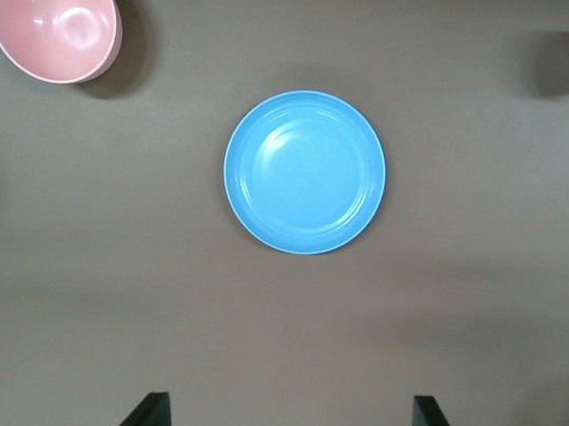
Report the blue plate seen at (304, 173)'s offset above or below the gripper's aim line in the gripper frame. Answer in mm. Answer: 121 up
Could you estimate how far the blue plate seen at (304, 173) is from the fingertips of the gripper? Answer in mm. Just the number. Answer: 390
